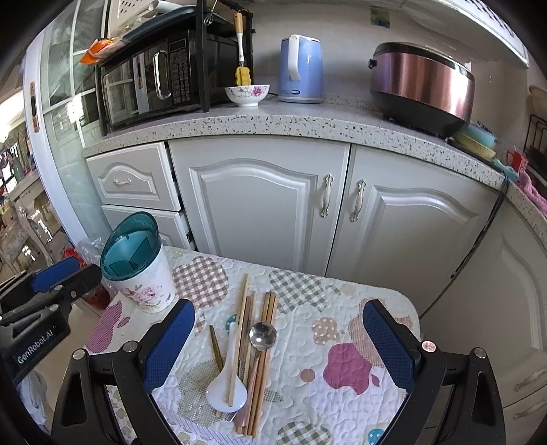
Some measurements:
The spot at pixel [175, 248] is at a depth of 44.7 cm.
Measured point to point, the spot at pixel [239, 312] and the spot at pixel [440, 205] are 49.2 cm apart.
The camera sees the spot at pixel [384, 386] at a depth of 22.6 cm.
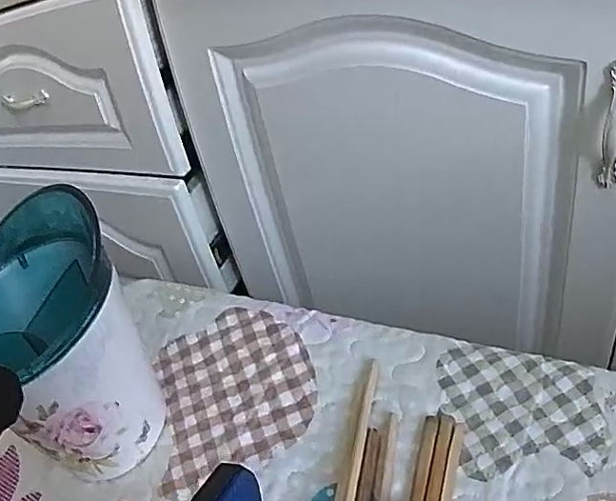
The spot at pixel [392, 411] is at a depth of 33.5 cm.
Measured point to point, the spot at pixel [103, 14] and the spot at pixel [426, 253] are 39.4 cm apart.
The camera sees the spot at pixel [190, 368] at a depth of 39.8 cm.
